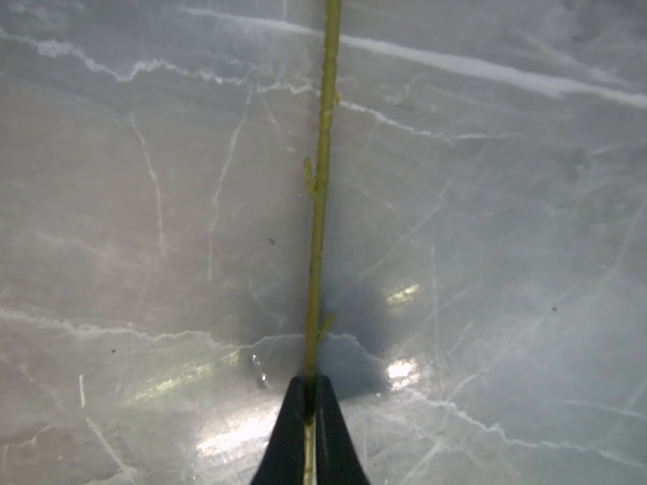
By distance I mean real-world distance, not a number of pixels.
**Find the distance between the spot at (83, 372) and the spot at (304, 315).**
approximately 0.083 m

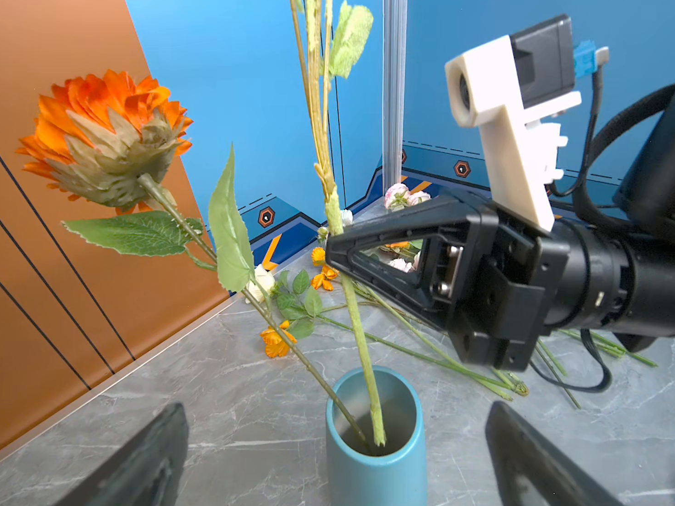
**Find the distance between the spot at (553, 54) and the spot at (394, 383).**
approximately 0.221 m

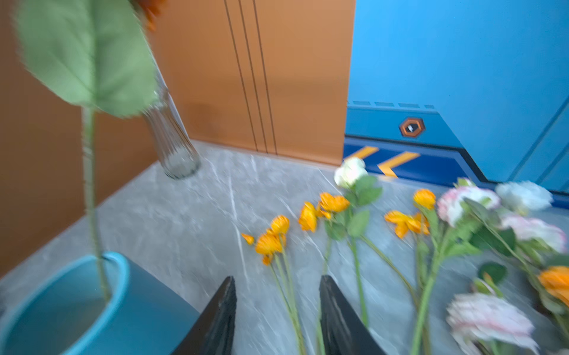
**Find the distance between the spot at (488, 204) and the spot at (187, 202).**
approximately 0.584 m

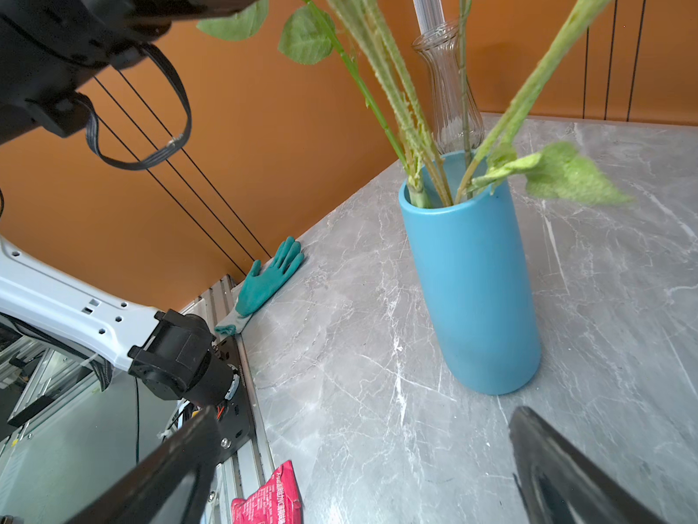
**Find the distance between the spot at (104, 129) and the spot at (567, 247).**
approximately 0.758 m

